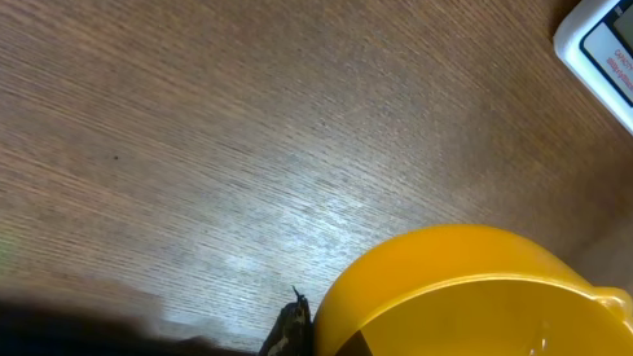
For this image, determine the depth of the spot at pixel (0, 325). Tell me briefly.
0.208 metres.
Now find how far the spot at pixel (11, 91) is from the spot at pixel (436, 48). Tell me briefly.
~0.174 metres
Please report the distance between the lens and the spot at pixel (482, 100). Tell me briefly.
Depth: 0.216 metres.
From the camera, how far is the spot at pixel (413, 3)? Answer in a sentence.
That's 0.179 metres.
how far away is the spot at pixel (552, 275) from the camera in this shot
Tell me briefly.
0.080 metres.
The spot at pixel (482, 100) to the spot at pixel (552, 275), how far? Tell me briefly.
Somewhere around 0.154 metres.
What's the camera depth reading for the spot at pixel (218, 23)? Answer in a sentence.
It's 0.162 metres away.
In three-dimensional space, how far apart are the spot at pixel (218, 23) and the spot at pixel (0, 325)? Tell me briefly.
Best guess: 0.183 metres.
